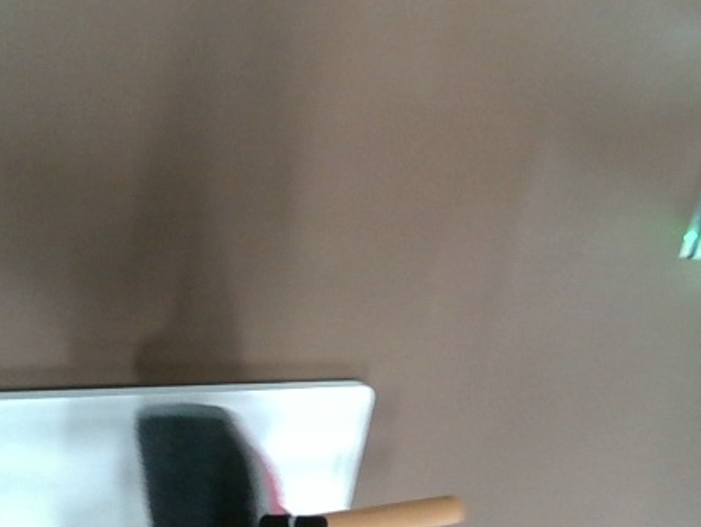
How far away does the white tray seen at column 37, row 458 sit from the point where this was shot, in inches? ~12.8 inches
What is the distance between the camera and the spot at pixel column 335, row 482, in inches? ~17.0 inches
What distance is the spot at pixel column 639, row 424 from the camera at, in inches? ~24.0 inches
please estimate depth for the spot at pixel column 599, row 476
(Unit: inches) ~23.6 inches
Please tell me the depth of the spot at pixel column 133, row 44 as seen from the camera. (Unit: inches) ~11.9 inches
